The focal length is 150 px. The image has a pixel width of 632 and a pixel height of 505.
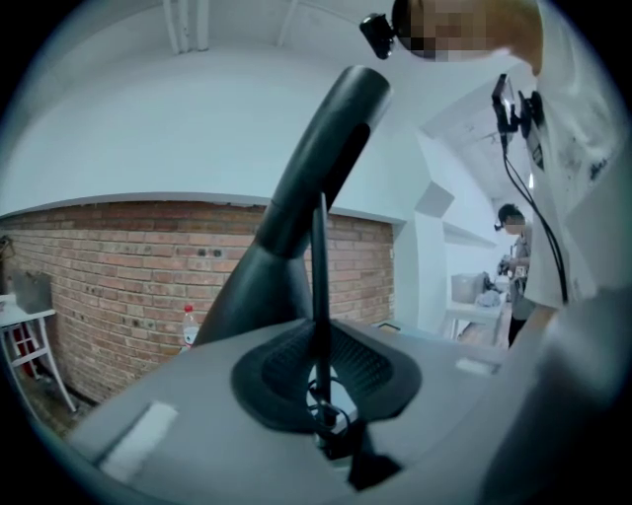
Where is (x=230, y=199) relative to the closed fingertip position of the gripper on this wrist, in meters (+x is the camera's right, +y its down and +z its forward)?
(-0.374, -0.268, 0.452)

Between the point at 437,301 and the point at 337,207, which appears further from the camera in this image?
the point at 437,301

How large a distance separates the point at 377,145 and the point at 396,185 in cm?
31.6

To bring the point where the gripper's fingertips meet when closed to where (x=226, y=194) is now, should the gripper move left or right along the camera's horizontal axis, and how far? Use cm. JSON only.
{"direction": "left", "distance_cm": 36.5}

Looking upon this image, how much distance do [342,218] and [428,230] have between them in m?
0.612

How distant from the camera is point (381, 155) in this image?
867 millimetres

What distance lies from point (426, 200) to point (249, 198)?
3.318 ft

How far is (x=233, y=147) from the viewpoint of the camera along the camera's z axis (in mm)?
521

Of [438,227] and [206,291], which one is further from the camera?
[438,227]

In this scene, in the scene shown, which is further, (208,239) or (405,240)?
(405,240)

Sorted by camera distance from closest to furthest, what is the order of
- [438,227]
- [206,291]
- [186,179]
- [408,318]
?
[186,179] < [206,291] < [408,318] < [438,227]

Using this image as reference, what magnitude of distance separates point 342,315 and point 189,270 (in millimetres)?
804

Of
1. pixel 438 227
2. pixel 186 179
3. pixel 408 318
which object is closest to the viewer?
pixel 186 179

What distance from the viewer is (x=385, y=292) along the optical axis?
3.073 ft

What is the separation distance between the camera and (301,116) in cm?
65.8

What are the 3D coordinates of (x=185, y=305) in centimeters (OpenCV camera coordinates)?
(-59.0, 24.8, 51.6)

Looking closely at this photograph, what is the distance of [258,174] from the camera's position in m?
0.556

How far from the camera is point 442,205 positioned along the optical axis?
87.3cm

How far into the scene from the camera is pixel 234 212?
2.089 feet

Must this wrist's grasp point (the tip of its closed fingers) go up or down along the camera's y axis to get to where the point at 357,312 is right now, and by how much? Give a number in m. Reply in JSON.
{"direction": "down", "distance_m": 0.320}

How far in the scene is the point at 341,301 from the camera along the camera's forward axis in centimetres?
80.2

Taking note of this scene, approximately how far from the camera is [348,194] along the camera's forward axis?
715mm

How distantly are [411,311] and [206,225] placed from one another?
1.240 m

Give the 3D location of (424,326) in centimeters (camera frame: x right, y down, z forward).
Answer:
(69.4, 50.0, 78.1)

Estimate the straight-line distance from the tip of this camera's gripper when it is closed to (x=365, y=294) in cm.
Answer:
84.4

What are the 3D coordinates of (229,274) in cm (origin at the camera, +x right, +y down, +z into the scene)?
(-39.3, 11.1, 60.9)

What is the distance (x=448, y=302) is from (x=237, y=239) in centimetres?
172.3
